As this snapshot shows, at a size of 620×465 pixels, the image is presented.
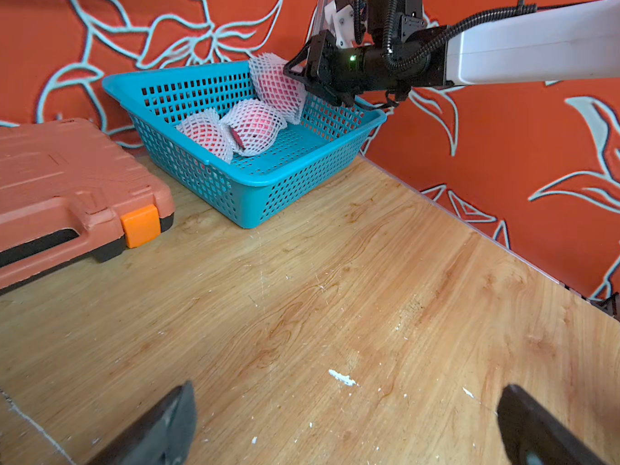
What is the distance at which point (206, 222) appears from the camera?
0.42 metres

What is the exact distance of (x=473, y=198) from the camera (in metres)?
0.59

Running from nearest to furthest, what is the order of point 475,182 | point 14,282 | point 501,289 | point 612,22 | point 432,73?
1. point 612,22
2. point 14,282
3. point 432,73
4. point 501,289
5. point 475,182

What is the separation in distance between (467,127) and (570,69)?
318 millimetres

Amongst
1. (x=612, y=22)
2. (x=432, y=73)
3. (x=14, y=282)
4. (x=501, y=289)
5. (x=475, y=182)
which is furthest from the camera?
(x=475, y=182)

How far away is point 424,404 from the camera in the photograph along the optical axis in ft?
0.97

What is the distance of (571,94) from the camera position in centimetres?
42.9

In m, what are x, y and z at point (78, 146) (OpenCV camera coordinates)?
(-0.259, -0.092, 0.384)

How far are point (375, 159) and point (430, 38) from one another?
38.1 centimetres

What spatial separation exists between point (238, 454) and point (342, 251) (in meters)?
0.25

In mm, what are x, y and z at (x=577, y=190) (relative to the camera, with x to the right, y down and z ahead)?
(460, -67, 470)

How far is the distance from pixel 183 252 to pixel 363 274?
0.22 metres

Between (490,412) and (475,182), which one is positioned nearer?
(490,412)

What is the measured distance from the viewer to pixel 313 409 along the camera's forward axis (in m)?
0.28

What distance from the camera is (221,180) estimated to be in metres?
0.37

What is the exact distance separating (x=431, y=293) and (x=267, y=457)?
0.872 ft

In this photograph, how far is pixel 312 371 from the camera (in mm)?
302

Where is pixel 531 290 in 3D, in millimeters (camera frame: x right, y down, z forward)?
(348, 86, 440)

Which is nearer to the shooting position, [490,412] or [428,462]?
[428,462]

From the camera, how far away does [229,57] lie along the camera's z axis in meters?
0.55

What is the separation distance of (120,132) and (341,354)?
17.20 inches

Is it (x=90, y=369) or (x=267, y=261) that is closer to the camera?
(x=90, y=369)

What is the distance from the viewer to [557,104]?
444 mm
